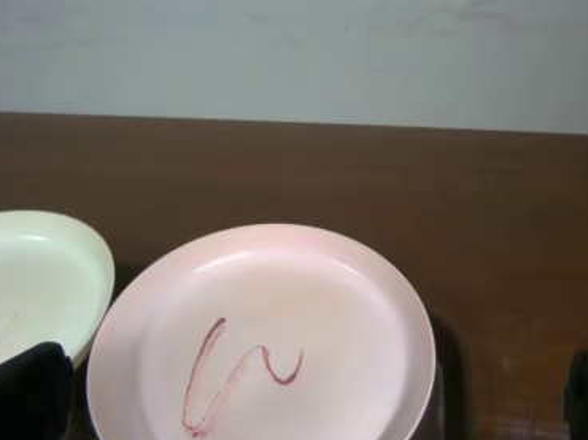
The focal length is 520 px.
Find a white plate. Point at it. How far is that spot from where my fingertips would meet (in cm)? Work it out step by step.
Where the fingertips would meet: pixel (313, 371), depth ~ 9.5 cm
White plate: pixel (264, 351), depth ~ 29.2 cm
Forward = object depth - fingertip depth = 29.2 - 9.5 = 19.7 cm
Right of the fingertips ~ -2.8 cm
Down from the fingertips ~ 6.1 cm
Total distance = sqrt(forward**2 + right**2 + down**2) = sqrt(19.7**2 + (-2.8)**2 + 6.1**2) = 20.8 cm
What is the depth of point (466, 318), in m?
0.329
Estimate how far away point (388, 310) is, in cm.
30.6
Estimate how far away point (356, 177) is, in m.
0.490
